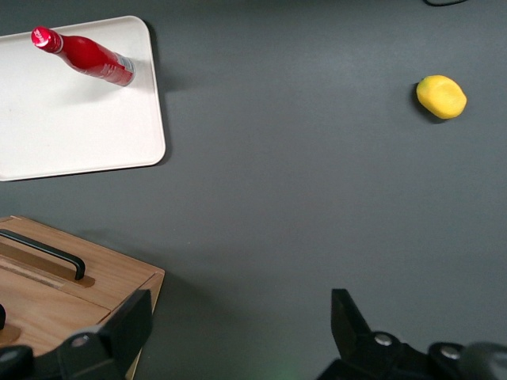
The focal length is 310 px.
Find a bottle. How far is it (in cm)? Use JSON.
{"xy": [89, 59], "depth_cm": 43.2}
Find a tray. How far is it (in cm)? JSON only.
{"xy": [63, 127], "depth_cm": 58.2}
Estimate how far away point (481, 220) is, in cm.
55.1
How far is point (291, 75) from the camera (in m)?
0.540
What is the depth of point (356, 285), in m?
0.584
